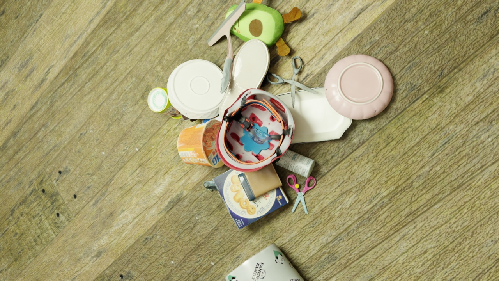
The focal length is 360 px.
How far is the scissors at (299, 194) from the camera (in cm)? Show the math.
Opposite edges: (293, 174), (293, 212)
Actual span across the view ≈ 11.8 cm
Span in pixels = 212 − 174 = 38 px
Distance = focal length × actual span ÷ span in pixels = 360 × 11.8 ÷ 38 = 111.8 cm
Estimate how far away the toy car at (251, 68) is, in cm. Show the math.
Opposite edges: (242, 49), (242, 91)
Actual span across the view ≈ 13.5 cm
Span in pixels = 91 − 49 = 42 px
Distance = focal length × actual span ÷ span in pixels = 360 × 13.5 ÷ 42 = 115.7 cm
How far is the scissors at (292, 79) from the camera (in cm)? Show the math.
Opposite edges: (293, 56), (316, 94)
Actual span across the view ≈ 13.5 cm
Span in pixels = √((316 − 293)² + (94 − 56)²) = 44 px
Distance = focal length × actual span ÷ span in pixels = 360 × 13.5 ÷ 44 = 110.5 cm
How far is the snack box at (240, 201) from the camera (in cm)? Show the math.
Opposite edges: (230, 216), (281, 188)
Actual span across the view ≈ 18.4 cm
Span in pixels = √((281 − 230)² + (216 − 188)²) = 58 px
Distance = focal length × actual span ÷ span in pixels = 360 × 18.4 ÷ 58 = 114.2 cm
